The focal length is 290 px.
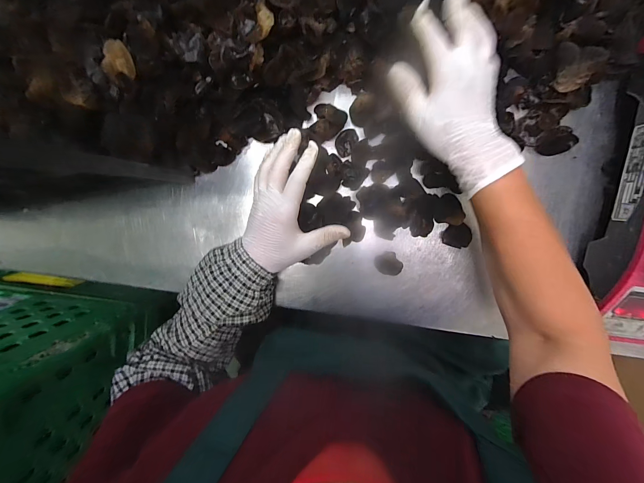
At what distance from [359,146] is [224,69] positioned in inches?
6.30

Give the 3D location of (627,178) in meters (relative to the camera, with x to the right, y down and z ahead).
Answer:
(0.335, -0.069, 0.315)

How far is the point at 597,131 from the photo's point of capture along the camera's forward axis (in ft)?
1.13

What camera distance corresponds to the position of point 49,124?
0.26m

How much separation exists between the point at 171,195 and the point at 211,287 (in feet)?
0.45

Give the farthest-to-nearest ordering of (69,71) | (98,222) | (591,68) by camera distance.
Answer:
1. (98,222)
2. (591,68)
3. (69,71)

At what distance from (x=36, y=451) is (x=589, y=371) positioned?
48.6 centimetres

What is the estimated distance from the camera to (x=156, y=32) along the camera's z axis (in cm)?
25.4

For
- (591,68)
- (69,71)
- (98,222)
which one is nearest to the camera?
(69,71)

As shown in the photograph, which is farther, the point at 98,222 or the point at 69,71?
the point at 98,222

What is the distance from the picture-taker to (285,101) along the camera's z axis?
0.31 meters

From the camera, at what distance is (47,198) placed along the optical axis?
344 mm

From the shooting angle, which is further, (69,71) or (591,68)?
(591,68)

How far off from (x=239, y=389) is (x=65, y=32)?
14.07 inches

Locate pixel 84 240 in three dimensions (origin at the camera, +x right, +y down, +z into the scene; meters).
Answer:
(-0.310, -0.001, 0.375)

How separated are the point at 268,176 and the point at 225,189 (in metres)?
0.09

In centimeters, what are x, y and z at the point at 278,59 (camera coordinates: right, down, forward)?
(-4.3, -18.2, 28.6)

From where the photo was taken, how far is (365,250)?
36.5cm

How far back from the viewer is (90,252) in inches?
14.88

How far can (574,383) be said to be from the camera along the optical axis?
0.21 m

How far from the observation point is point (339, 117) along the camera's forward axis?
32.7cm

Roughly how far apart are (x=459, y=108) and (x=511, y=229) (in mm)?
117
